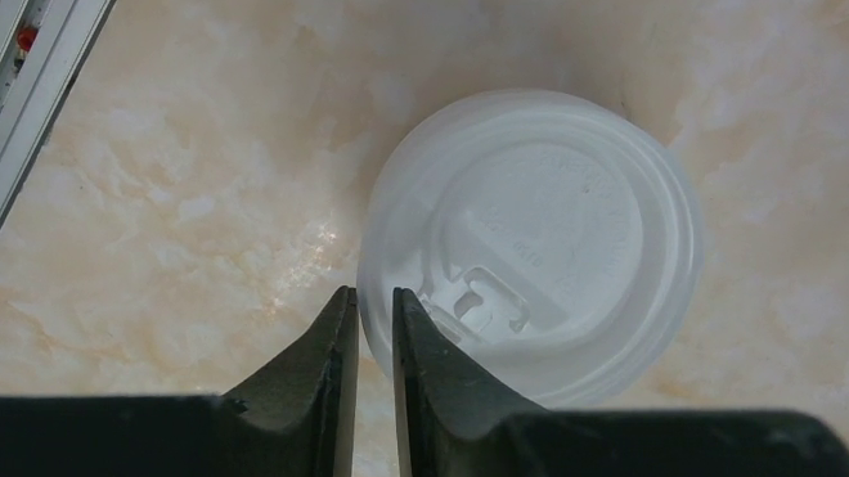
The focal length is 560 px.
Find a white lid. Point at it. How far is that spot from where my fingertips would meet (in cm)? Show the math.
Where the fingertips would meet: pixel (374, 304), depth ≈ 14.9 cm
White lid: pixel (534, 228), depth ≈ 15.1 cm
Forward = object depth − fingertip depth = 15.1 − 14.9 = 0.2 cm
Right of the fingertips ≈ 4.3 cm
Down from the fingertips ≈ -2.0 cm
Distance = √(forward² + right² + down²) = √(0.2² + 4.3² + (-2.0)²) = 4.7 cm
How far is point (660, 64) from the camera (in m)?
0.172
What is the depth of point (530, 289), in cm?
15.6
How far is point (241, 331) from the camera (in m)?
0.216
